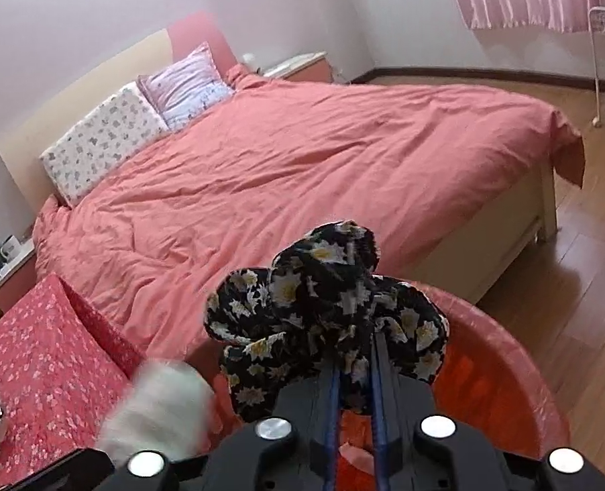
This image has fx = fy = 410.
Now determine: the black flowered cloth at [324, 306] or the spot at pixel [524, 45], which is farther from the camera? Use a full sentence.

When the black flowered cloth at [324, 306] and the spot at pixel [524, 45] are compared by camera distance, the farther is the spot at pixel [524, 45].

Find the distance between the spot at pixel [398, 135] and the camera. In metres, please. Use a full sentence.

The spot at pixel [398, 135] appears at a camera distance of 0.971 m.

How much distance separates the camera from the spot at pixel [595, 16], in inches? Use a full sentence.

The camera is separated from the spot at pixel [595, 16] by 50.2 in.

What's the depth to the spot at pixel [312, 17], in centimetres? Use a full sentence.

In camera coordinates, the spot at pixel [312, 17] has a depth of 259.1 cm.

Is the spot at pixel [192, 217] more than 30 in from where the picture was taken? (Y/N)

Y

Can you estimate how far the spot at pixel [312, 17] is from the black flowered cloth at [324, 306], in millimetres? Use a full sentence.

The Euclidean distance from the black flowered cloth at [324, 306] to the spot at pixel [312, 17] measures 2958 mm.

